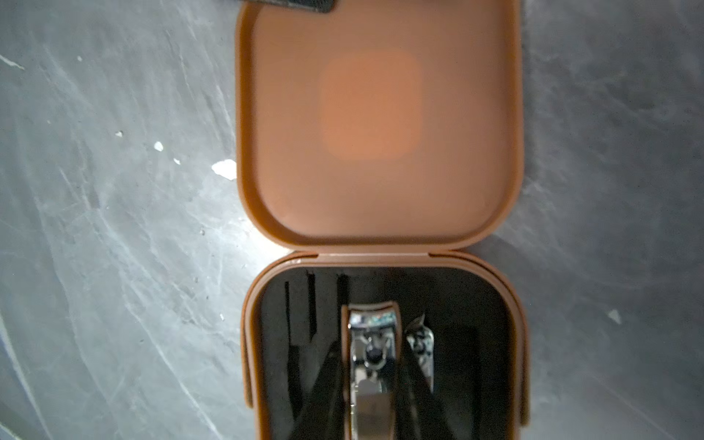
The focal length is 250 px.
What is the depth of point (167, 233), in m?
0.121
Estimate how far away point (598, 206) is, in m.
0.097
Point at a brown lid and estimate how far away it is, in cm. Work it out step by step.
Pixel: (380, 106)
Edges: (238, 127), (521, 124)
Span in the image = √((521 - 238)² + (127 - 124)²) = 283 px
Real span ≈ 11.4 cm
Depth = focal length × real span / span in the image = 250 × 11.4 / 283 = 10.1 cm
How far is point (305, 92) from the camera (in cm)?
10.3
